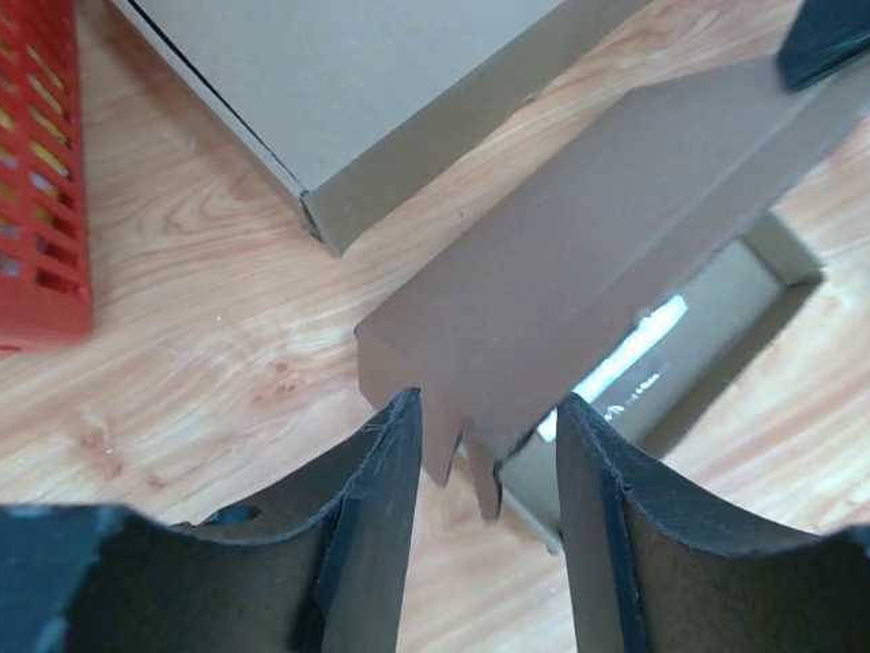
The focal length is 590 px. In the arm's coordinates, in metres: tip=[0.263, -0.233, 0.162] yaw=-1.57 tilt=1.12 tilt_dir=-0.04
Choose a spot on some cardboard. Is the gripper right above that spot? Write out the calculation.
Cardboard: pixel (492, 332)
Where the gripper would land: (483, 406)
Error right in the picture ≈ 0.005 m
Error up in the picture ≈ 0.026 m
Picture right, in the arm's axes = (cos(yaw), sin(yaw)) = (cos(-1.57), sin(-1.57)) = (0.001, -1.000)
Picture up, in the arm's axes = (-sin(yaw), cos(yaw)) = (1.000, 0.001)
Move = error right × picture right + error up × picture up = 0.005 × (0.001, -1.000) + 0.026 × (1.000, 0.001) = (0.026, -0.005) m
Goal = tip + move = (0.263, -0.233) + (0.026, -0.005) = (0.289, -0.238) m
Distance to move = √(0.026² + (-0.005)²) = 0.026 m
Lined up (within 0.02 m)? 0.026 ≥ 0.02, so no
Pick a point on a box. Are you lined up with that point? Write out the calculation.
Box: pixel (360, 87)
Where the gripper would land: (483, 406)
Error right in the picture ≈ -0.051 m
Error up in the picture ≈ 0.145 m
Picture right, in the arm's axes = (cos(yaw), sin(yaw)) = (cos(-1.57), sin(-1.57)) = (0.001, -1.000)
Picture up, in the arm's axes = (-sin(yaw), cos(yaw)) = (1.000, 0.001)
Move = error right × picture right + error up × picture up = -0.051 × (0.001, -1.000) + 0.145 × (1.000, 0.001) = (0.145, 0.051) m
Goal = tip + move = (0.263, -0.233) + (0.145, 0.051) = (0.408, -0.182) m
Distance to move = √(0.145² + 0.051²) = 0.154 m
Lined up (within 0.02 m)? 0.154 ≥ 0.02, so no
